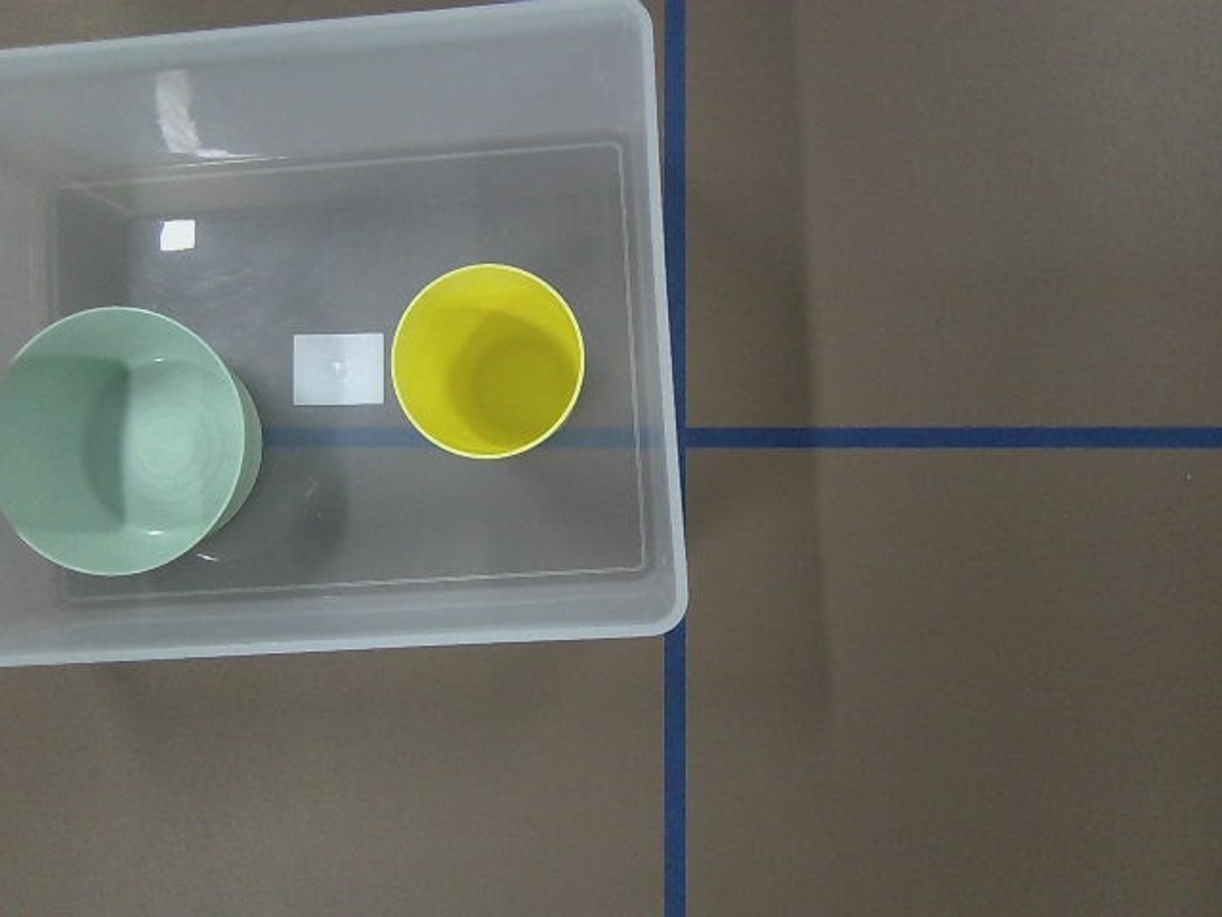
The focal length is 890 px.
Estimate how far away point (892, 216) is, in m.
0.424
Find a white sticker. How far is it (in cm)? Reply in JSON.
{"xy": [337, 367], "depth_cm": 43.5}
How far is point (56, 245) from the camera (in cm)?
44.4
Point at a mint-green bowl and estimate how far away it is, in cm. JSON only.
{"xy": [128, 428], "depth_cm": 43.5}
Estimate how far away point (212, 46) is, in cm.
34.2
